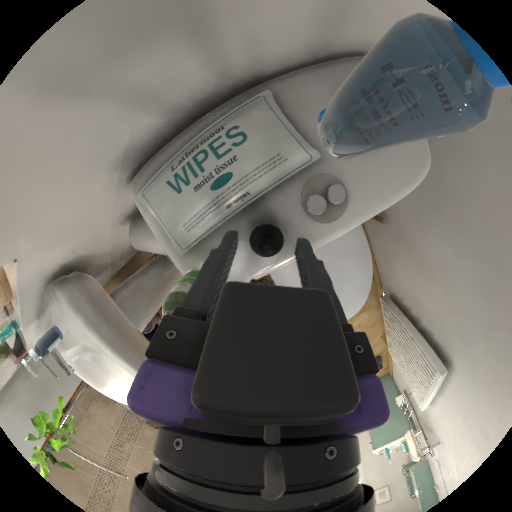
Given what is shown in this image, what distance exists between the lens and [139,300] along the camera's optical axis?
21.73 inches

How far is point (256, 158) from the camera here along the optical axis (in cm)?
13.8

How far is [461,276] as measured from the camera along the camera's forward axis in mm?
259

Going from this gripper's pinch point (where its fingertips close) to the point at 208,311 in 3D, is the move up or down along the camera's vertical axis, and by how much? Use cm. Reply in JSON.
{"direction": "down", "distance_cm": 3.8}

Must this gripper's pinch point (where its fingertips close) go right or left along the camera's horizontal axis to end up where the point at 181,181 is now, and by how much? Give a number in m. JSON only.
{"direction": "left", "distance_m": 0.076}

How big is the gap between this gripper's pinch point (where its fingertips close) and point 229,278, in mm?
68

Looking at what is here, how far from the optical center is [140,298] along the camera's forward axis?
56.1cm

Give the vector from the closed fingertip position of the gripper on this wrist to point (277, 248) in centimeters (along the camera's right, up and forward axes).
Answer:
(1.0, -0.5, 0.7)

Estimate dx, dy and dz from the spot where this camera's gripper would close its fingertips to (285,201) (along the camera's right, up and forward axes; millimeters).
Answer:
(19, 41, 7)

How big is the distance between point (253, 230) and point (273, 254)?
30mm

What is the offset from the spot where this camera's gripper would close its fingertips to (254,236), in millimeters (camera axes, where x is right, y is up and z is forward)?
(-12, 6, 4)

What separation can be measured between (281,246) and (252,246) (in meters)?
0.027

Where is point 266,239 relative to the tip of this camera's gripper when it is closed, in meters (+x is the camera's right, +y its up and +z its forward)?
(-0.001, 0.001, -0.014)

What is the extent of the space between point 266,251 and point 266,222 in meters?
0.036

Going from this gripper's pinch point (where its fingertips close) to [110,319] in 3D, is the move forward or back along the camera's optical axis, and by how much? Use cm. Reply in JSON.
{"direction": "forward", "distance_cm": 11.2}

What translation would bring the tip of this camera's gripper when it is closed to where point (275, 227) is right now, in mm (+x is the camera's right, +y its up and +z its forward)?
(8, 14, 0)

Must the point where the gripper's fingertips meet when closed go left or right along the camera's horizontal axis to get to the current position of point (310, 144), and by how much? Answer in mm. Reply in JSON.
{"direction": "right", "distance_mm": 43}

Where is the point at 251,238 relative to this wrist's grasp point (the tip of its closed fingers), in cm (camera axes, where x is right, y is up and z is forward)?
(-1.4, 0.4, 0.5)

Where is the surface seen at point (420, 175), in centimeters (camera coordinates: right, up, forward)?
(20.4, 10.0, 15.0)

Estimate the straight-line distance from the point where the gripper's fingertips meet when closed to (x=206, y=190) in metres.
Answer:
0.071
